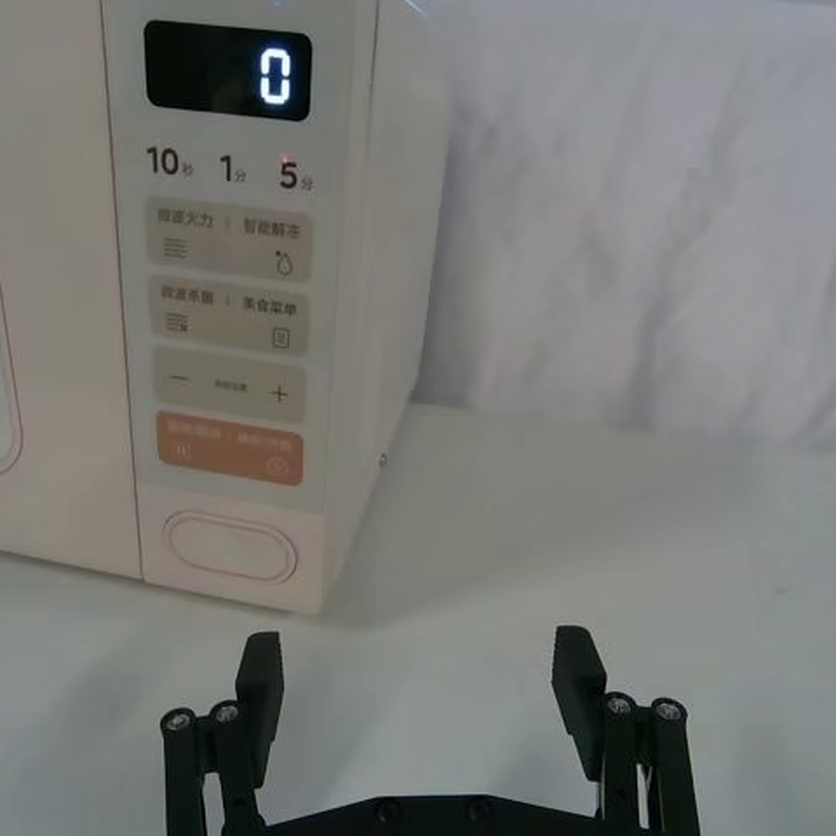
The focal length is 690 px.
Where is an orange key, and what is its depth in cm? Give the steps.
Position in the image: (229, 451)
Endpoints: (157, 435), (302, 460)
Apparent size = √((302 - 157)² + (460 - 435)²) = 147 px
True size ≈ 5.7 cm
Distance = focal length · true size / apparent size = 690 · 5.7 / 147 = 26.8 cm
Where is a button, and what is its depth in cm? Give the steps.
Position in the image: (232, 546)
Endpoints: (166, 534), (296, 560)
Apparent size = √((296 - 166)² + (560 - 534)²) = 133 px
True size ≈ 5.6 cm
Distance = focal length · true size / apparent size = 690 · 5.6 / 133 = 29.1 cm
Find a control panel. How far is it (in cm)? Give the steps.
Position in the image: (232, 312)
Endpoints: (122, 257), (337, 257)
Apparent size = 337 - 122 = 215 px
True size ≈ 7.5 cm
Distance = focal length · true size / apparent size = 690 · 7.5 / 215 = 24.1 cm
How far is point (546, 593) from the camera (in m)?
0.341
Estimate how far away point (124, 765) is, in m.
0.234
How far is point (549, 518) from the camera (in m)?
0.402
